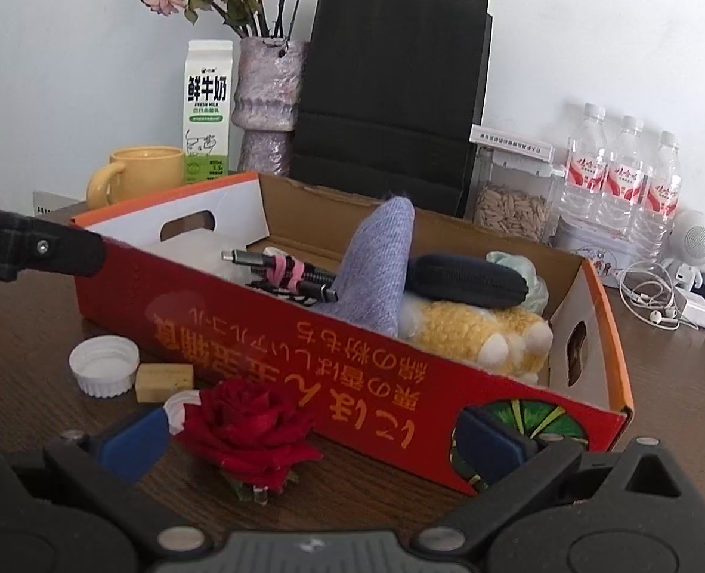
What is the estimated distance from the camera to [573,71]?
0.543 meters

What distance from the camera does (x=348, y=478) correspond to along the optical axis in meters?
0.191

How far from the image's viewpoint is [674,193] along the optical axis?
1.648 feet

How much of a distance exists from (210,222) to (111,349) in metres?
0.176

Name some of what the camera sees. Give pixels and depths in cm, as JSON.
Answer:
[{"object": "red rose", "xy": [252, 425], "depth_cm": 17.2}, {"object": "red box", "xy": [372, 380], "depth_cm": 18.4}]

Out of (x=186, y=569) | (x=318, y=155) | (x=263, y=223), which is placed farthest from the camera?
(x=318, y=155)

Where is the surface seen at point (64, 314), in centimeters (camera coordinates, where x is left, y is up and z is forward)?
(20.7, -1.9, 27.2)

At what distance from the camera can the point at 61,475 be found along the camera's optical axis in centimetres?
6.5

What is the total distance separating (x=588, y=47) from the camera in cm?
51.9

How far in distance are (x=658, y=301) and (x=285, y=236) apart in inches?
18.14

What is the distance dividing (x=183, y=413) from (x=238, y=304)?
0.060 m

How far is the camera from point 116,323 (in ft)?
0.827

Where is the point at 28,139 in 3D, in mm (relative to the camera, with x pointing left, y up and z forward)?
(973, 467, 1036)

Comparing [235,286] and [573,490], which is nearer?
[573,490]

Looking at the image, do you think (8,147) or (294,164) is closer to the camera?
(294,164)

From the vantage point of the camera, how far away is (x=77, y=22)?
2.724 feet

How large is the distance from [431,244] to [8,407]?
1.129 ft

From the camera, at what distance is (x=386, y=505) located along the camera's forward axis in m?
0.179
